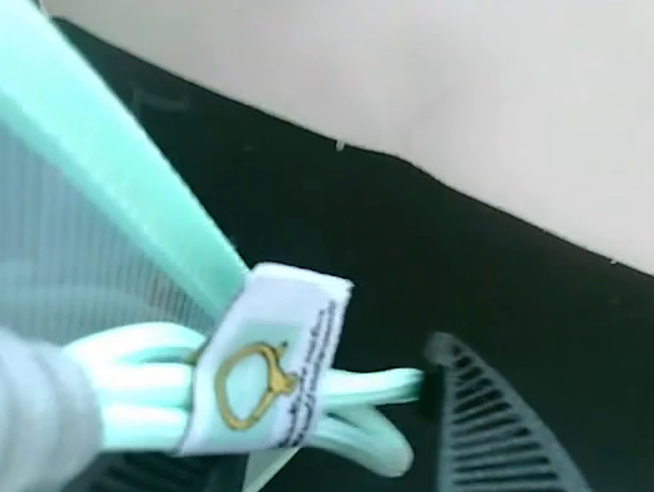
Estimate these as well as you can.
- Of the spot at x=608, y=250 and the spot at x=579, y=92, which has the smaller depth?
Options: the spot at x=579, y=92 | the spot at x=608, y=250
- the spot at x=579, y=92
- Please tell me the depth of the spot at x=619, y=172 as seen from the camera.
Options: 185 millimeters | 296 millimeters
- 296 millimeters
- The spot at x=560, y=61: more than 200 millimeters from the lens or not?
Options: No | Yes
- Yes
